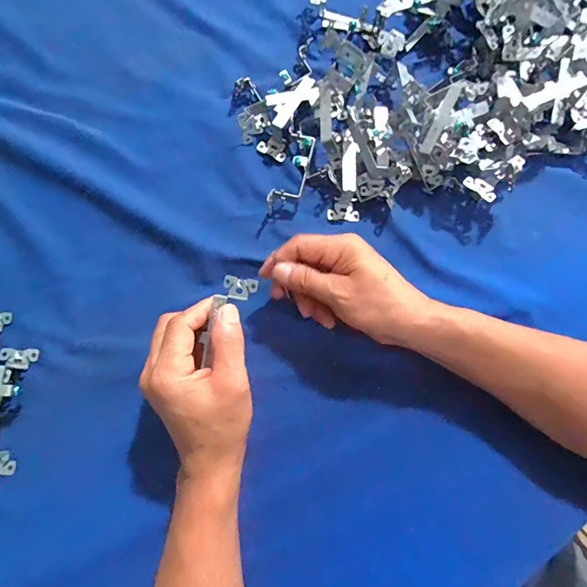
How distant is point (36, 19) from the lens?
0.465 m

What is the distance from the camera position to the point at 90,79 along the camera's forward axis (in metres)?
0.451

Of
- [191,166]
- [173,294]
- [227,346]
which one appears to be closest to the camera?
[227,346]

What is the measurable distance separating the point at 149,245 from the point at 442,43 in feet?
1.351

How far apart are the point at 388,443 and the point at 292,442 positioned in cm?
12.6

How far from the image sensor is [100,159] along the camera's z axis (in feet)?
1.340

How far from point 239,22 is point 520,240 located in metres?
0.410

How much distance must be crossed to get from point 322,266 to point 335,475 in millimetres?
305

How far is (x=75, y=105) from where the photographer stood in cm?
43.8

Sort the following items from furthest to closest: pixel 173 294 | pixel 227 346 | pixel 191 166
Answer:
pixel 191 166, pixel 173 294, pixel 227 346

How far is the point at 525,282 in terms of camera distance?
387 mm

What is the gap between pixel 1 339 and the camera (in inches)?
14.40

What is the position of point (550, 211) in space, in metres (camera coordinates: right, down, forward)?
(0.275, -0.087, 0.419)

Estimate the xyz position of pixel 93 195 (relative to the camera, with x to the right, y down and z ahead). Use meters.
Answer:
(-0.204, -0.100, 0.398)

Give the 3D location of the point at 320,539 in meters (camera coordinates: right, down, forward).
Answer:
(0.032, 0.293, 0.467)

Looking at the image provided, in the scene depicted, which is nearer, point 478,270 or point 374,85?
point 478,270

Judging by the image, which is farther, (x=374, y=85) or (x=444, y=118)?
(x=374, y=85)

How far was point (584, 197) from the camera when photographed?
42.1 cm

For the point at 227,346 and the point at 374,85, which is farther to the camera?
the point at 374,85

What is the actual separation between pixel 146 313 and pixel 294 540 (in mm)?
319

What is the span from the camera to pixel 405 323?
0.311m

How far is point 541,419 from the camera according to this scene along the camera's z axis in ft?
1.067

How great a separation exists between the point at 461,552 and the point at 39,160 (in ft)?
2.100
